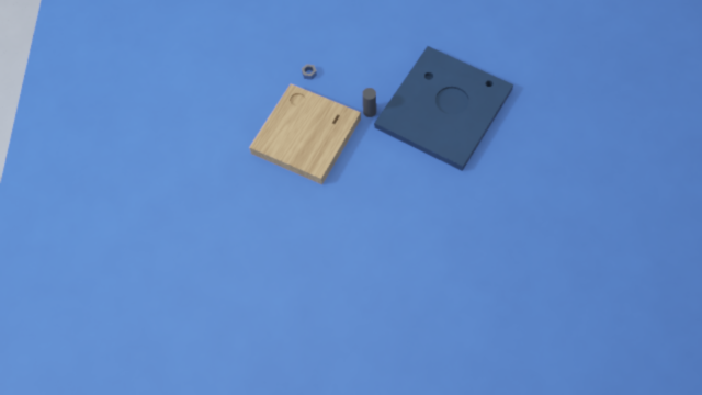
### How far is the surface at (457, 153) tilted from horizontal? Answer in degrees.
0°

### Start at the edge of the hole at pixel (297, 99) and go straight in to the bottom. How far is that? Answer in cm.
0.4 cm

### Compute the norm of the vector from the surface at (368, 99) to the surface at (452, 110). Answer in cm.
12.2 cm

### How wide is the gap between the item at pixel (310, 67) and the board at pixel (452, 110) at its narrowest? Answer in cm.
11.7 cm

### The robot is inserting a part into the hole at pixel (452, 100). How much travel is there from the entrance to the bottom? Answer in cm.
0.5 cm

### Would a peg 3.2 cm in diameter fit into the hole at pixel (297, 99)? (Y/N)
N

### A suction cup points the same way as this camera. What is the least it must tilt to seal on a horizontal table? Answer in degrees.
27°

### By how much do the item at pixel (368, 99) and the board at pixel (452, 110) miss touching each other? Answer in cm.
1.0 cm

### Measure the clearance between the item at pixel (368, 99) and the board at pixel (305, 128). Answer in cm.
0.8 cm

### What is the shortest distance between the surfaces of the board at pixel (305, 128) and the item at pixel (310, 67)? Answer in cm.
2.6 cm

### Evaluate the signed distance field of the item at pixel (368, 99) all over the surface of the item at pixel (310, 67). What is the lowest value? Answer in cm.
9.0 cm

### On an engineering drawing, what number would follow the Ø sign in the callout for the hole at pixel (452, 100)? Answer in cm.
4.7 cm

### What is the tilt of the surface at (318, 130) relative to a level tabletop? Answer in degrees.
0°

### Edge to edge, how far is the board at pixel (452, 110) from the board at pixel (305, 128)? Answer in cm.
2.3 cm

